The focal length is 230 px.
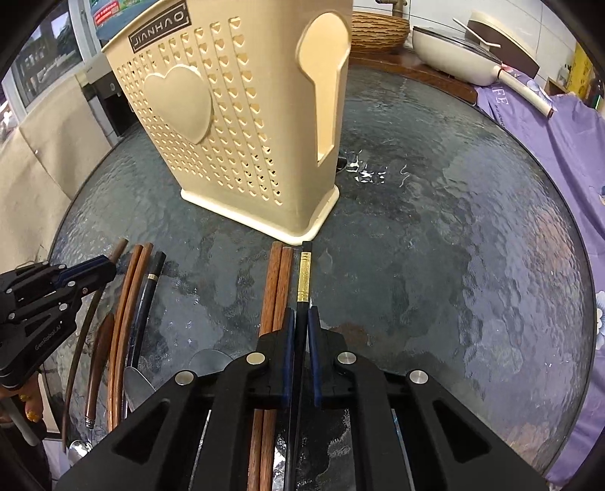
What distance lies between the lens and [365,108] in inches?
10.16

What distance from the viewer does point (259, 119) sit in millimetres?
80

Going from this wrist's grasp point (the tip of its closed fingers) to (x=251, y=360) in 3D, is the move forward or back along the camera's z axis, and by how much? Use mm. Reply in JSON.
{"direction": "back", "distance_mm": 56}

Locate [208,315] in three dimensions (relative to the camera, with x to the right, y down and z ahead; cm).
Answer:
(-5.9, 3.9, 13.5)

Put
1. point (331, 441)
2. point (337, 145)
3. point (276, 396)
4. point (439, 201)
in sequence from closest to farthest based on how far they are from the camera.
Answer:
point (276, 396) < point (331, 441) < point (337, 145) < point (439, 201)

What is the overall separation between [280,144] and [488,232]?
0.602 feet

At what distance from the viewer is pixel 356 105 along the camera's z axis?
0.865 ft

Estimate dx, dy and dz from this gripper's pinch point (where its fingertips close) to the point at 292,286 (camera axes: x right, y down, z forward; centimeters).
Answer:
(-0.7, -1.7, 1.3)

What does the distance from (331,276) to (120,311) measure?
0.515 ft

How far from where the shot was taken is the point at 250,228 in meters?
0.167

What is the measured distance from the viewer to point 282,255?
0.147 metres

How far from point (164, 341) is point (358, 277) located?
5.30 inches

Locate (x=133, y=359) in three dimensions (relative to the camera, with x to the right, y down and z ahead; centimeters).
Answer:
(-11.7, 7.3, 11.7)

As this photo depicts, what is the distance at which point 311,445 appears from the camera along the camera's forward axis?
0.094m

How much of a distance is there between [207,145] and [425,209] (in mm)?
163

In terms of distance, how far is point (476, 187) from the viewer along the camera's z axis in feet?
0.587

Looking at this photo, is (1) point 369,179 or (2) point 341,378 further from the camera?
(1) point 369,179

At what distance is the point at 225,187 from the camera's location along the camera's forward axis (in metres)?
0.141

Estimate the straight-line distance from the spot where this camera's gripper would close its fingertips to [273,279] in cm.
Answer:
3.0

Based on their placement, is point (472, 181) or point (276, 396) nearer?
point (276, 396)

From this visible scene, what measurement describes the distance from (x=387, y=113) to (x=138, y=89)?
0.283 m

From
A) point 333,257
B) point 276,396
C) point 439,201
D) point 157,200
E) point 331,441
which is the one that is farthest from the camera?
point 157,200

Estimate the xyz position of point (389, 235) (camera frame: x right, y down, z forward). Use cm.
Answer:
(6.2, -1.3, 15.7)

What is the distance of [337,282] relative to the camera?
0.142 metres

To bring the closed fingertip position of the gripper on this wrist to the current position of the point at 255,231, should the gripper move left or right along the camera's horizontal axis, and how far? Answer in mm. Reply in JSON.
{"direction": "left", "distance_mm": 35}

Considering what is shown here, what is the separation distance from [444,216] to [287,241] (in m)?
0.128

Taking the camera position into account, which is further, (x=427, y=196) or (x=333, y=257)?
(x=427, y=196)
